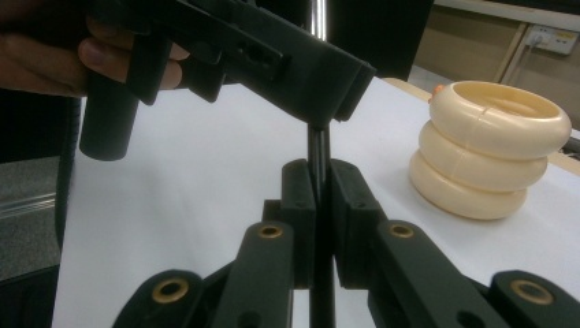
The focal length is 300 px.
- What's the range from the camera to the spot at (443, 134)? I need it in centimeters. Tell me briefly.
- I'd estimate 25.0 centimetres.
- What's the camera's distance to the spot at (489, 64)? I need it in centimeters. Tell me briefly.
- Estimated at 135.9 centimetres.
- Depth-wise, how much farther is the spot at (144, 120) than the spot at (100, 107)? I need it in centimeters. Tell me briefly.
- Roughly 18.2 centimetres.
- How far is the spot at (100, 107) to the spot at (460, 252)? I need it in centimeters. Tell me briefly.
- Somewhere around 27.9 centimetres.
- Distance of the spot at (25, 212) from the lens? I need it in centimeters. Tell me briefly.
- Roughly 115.1 centimetres from the viewpoint.
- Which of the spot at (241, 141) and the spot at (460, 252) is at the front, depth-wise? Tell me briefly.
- Pretty sure it's the spot at (460, 252).
